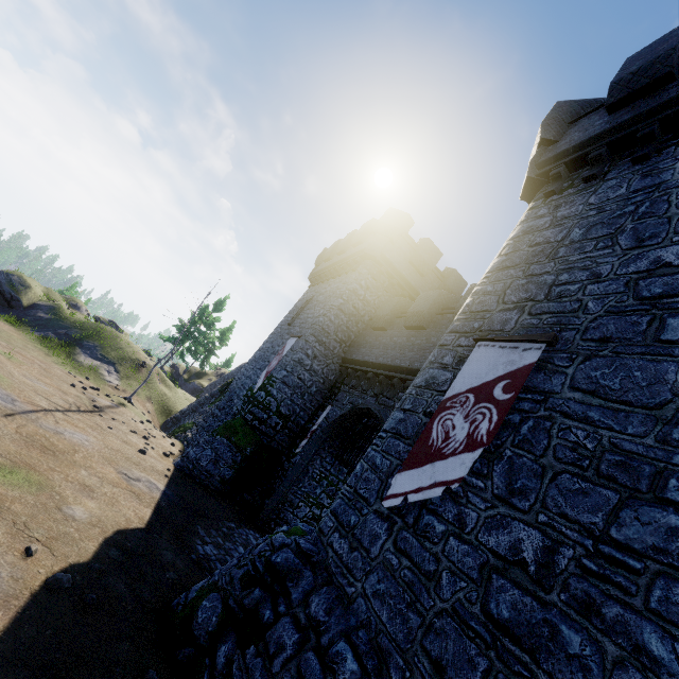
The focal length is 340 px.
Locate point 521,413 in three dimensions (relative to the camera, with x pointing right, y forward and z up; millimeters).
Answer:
(2906, 5422, -1178)

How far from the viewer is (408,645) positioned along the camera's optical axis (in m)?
4.37

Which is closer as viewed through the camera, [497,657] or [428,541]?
[497,657]

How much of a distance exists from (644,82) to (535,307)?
21.0 feet

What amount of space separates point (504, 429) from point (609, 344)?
78.5 inches

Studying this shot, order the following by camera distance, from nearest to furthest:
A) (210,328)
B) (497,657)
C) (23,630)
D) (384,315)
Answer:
(497,657)
(23,630)
(384,315)
(210,328)

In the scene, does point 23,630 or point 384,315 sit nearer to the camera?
point 23,630

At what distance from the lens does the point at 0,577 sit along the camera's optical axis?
518 cm

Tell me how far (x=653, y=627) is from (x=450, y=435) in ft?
10.8

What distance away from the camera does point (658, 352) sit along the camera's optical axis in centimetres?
451

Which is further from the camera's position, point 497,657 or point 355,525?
point 355,525

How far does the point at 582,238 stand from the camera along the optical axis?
23.4 ft

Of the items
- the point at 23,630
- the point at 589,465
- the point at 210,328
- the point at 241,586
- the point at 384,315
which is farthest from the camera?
the point at 210,328

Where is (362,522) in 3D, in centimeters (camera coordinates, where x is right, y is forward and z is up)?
(43, 637, -343)

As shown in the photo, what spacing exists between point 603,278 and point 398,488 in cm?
523

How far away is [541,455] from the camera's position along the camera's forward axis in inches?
186

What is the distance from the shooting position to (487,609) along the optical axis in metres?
4.00

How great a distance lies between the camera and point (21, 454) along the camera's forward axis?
8266 millimetres

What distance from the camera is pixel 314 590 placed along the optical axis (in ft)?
19.2

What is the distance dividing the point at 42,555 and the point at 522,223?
12.9 metres

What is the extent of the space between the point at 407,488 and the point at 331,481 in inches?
419

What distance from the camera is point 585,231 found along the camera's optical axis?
7207 millimetres

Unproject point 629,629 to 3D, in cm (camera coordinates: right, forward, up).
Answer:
(265, 310, -265)
